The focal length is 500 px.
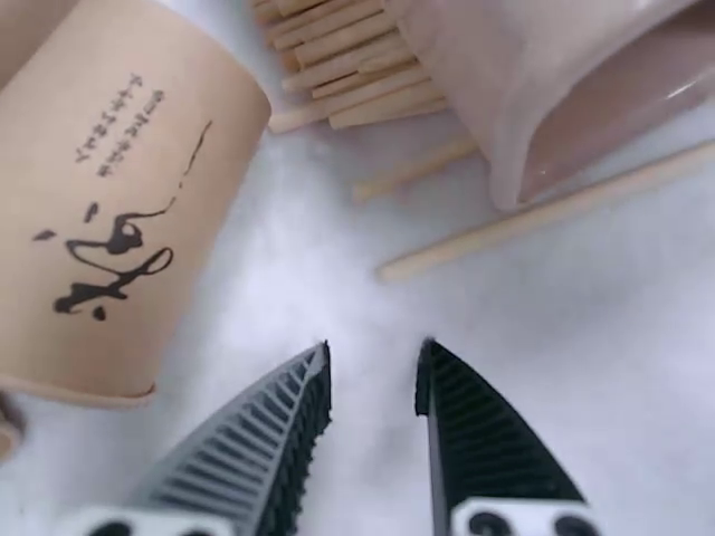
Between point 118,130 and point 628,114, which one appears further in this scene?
point 628,114

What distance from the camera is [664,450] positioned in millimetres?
124

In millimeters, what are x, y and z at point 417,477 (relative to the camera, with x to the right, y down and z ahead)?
(16, 56, 136)

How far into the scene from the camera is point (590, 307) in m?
0.133

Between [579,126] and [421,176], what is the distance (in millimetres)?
43

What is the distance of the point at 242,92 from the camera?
129mm

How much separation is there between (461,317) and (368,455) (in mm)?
46

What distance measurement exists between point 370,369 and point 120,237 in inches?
2.89

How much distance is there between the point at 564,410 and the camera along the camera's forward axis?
131mm

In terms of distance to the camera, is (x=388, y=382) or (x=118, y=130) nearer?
(x=118, y=130)

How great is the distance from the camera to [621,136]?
0.435ft

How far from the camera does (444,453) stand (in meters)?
0.088

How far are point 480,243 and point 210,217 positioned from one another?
0.239 feet

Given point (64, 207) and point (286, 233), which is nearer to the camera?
point (64, 207)

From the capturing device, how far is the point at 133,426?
0.510 feet

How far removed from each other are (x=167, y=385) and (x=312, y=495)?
55mm

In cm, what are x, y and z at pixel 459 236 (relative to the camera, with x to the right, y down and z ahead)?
(2.9, -1.0, 14.2)

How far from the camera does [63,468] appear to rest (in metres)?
0.159

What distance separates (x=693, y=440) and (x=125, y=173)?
0.147 m

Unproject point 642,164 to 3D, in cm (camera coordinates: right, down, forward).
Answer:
(7.5, -2.8, 13.3)

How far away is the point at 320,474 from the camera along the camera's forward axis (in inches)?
5.57
